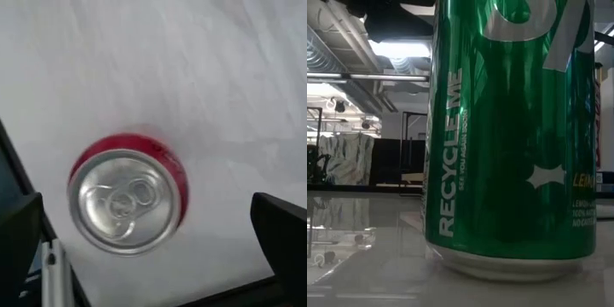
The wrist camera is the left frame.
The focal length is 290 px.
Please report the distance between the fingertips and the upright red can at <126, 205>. about 0.031 m
